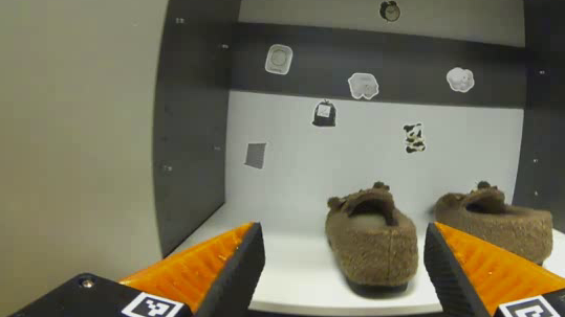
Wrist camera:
What distance separates the spot at [214, 72] from the camera? Give it in millimeters. Leave out the unit.
412
How do the cabinet shelf at pixel [307, 279] and the spot at [226, 171] compare, which is closer to the camera?
cabinet shelf at pixel [307, 279]
Measure the spot at [226, 171] to the cabinet shelf at pixel [307, 279], straight line. Give it in millimeters. Leave out the unit.
263
